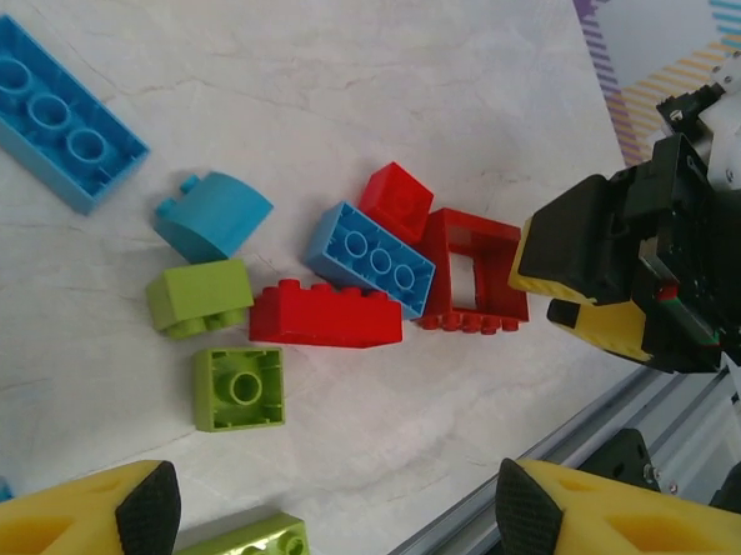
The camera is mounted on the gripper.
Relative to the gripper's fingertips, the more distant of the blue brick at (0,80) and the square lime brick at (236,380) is the blue brick.
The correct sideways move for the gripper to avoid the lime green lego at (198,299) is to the right.
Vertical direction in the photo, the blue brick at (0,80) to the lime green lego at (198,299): down.
